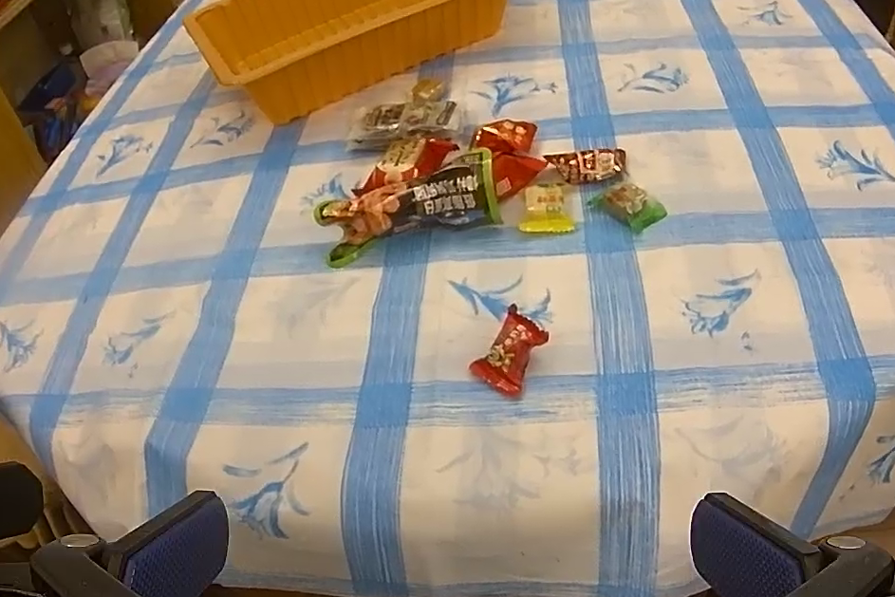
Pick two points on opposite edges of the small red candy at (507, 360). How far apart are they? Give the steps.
Physical size: about 3.8 cm
Edge pixels: (490, 385), (534, 322)
Apparent size = sqrt((534 - 490)^2 + (385 - 322)^2) = 77 px
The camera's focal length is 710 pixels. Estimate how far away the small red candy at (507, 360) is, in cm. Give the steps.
Distance from the camera = focal length * physical size / apparent size = 710 * 3.8 / 77 = 35.0 cm
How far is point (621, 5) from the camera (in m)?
0.595
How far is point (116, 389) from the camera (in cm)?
39.8
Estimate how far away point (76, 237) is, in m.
0.514
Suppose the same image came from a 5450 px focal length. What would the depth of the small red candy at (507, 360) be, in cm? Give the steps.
Distance from the camera = focal length * physical size / apparent size = 5450 * 3.8 / 77 = 269.0 cm
